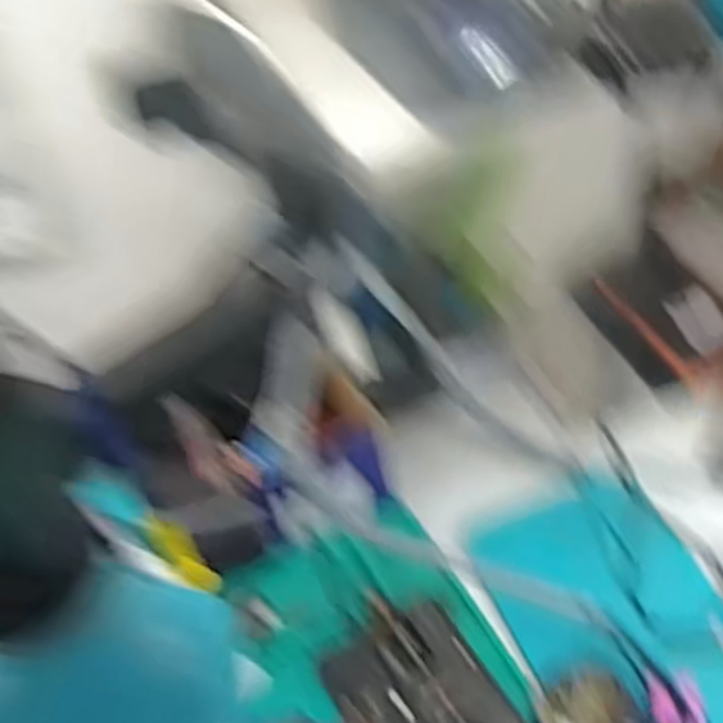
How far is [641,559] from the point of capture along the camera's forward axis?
583mm

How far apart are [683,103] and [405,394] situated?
0.30m

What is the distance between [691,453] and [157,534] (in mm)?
419

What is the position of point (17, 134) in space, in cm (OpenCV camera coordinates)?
(-18.7, -12.0, 60.5)

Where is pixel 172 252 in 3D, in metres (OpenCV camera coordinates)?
(-0.117, -0.065, 0.659)

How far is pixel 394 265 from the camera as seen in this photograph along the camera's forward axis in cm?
68.4

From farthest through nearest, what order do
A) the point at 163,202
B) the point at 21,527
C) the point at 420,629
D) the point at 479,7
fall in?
the point at 163,202 > the point at 420,629 > the point at 479,7 > the point at 21,527

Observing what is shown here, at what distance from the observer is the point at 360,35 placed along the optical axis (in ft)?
2.02

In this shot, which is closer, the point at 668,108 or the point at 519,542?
the point at 519,542

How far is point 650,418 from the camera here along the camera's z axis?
0.68m

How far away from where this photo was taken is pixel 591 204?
27.29 inches

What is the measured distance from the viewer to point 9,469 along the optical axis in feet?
0.81

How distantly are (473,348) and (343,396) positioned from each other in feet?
0.45

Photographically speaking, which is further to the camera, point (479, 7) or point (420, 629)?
point (420, 629)

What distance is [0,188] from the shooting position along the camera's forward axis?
60.4 cm

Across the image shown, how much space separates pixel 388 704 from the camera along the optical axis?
1.703ft

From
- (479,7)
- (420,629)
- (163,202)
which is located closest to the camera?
(479,7)

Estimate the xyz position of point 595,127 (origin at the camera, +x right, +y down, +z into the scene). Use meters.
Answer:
(0.170, -0.164, 0.671)

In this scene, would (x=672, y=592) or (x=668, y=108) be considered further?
(x=668, y=108)

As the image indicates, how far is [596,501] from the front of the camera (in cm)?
61.9

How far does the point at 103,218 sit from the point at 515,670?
0.38m

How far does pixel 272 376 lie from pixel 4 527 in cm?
22.9

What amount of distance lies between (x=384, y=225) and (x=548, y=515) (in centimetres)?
23.3
